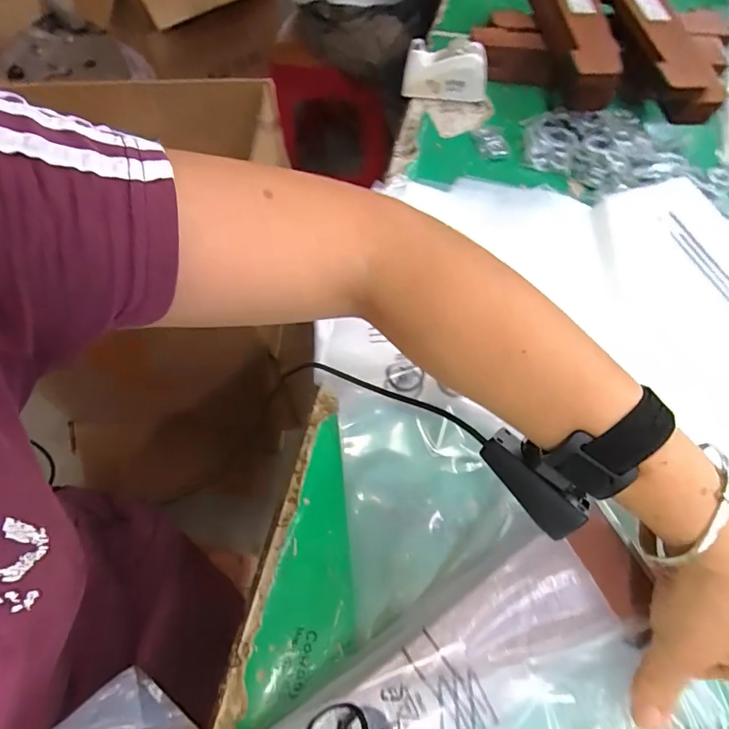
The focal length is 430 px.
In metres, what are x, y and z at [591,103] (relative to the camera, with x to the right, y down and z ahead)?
(0.295, -0.339, 0.564)

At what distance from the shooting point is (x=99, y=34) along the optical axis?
6.044 ft

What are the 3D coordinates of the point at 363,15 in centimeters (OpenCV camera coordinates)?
(-0.3, -80.0, 99.4)

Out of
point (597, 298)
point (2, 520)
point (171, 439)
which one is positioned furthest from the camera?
point (171, 439)

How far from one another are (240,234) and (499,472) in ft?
0.681

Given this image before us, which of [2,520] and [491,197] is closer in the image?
[2,520]

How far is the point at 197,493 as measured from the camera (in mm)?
858

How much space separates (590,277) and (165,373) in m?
0.574

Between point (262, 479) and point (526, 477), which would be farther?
point (262, 479)

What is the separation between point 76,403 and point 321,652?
24.49 inches

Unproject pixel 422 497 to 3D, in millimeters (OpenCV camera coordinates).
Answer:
(47, 106, 347)

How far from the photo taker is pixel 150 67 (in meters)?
1.172

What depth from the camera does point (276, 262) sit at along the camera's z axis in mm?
217

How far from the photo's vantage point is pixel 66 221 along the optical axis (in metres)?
0.163

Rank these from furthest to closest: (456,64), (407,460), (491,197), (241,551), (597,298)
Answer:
(241,551), (456,64), (491,197), (597,298), (407,460)

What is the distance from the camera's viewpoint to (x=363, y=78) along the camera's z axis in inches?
41.53

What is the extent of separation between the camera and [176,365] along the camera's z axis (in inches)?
24.65

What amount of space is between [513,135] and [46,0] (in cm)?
235.1

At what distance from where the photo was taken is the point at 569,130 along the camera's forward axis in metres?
0.598

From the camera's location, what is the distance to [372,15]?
1.003m

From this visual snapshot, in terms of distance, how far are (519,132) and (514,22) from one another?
0.707ft

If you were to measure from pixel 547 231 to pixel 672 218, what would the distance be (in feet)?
0.412

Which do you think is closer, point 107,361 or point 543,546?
point 543,546
